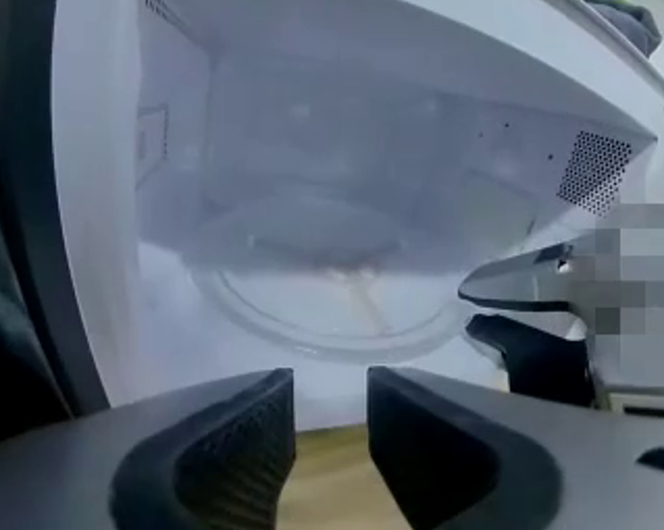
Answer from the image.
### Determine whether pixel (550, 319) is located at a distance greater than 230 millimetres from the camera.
No.

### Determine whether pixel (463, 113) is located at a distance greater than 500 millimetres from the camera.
No.

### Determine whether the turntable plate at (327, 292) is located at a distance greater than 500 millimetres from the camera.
No.

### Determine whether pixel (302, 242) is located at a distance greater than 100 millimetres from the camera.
Yes.

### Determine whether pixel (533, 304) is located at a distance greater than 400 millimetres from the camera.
No.

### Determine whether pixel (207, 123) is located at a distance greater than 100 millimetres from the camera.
Yes.

